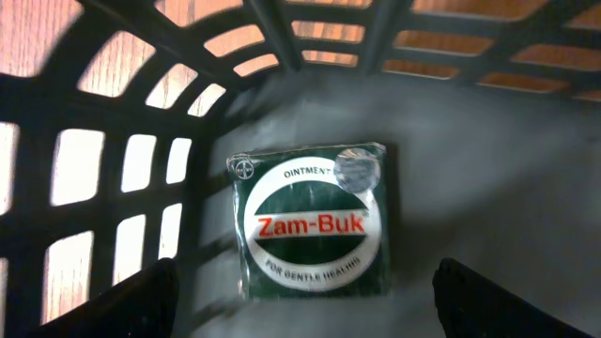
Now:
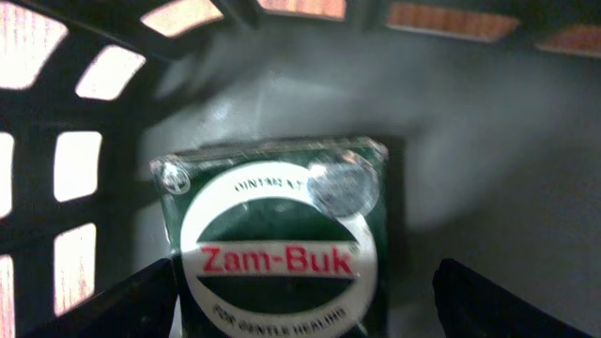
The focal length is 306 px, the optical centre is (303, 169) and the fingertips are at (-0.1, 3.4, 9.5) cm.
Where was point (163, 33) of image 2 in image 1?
[240, 74]
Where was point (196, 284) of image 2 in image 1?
[254, 245]
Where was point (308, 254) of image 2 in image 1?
[334, 219]
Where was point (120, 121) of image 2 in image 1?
[203, 132]
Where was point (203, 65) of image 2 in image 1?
[258, 95]
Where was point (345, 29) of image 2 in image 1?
[356, 73]
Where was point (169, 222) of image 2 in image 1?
[237, 201]
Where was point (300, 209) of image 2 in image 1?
[328, 188]
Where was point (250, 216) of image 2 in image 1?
[294, 194]
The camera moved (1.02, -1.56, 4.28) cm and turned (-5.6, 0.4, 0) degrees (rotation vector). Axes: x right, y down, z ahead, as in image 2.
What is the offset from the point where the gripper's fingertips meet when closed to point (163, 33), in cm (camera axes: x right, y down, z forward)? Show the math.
In image 1: (240, 74)
Lens distortion: small
With the camera's turn undone = (240, 74) rotated by (5.6, -0.4, 0) degrees = (235, 40)
Disparity in x = 235 − 163 = 72 px
Pixels from centre = 235 − 303 = -68 px
Depth = (focal length × move right − pixels from centre × move ahead) ÷ disparity = (306 × 1.02 − (-68) × 4.28) ÷ 72 = (312.12 − (-291.04)) ÷ 72 = 603.16 ÷ 72 = 8.4 cm
Right of the camera = (x − centre x) × depth ÷ focal length = (163 − 303) × 8.4 ÷ 306 = -3.8 cm
Down from the camera = (y − centre y) × depth ÷ focal length = (33 − 169) × 8.4 ÷ 306 = -3.7 cm
Offset = (right, down, depth) − fingertips = (-3.8, -3.7, 8.4) − (-0.1, 3.4, 9.5) = (-3.7, -7.1, -1.1) cm
Would closing now pinch that exact spot? no
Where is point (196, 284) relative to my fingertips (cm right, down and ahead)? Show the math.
In image 1: (254, 245)
Lens distortion: small
With the camera's turn undone = (254, 245) rotated by (5.6, -0.4, 0) degrees = (253, 214)
Disparity in y = 214 − 284 = -70 px
Pixels from centre = 214 − 169 = 45 px
Depth = (focal length × move down − pixels from centre × move ahead) ÷ disparity = (306 × (-1.56) − 45 × 4.28) ÷ (-70) = (-477.36 − 192.6) ÷ (-70) = -669.96 ÷ (-70) = 9.6 cm
Right of the camera = (x − centre x) × depth ÷ focal length = (196 − 303) × 9.6 ÷ 306 = -3.4 cm
Down from the camera = (y − centre y) × depth ÷ focal length = (284 − 169) × 9.6 ÷ 306 = 3.6 cm
Offset = (right, down, depth) − fingertips = (-3.4, 3.6, 9.6) − (-0.1, 3.4, 9.5) = (-3.3, 0.2, 0.1) cm
Would closing now pinch that exact spot? maybe
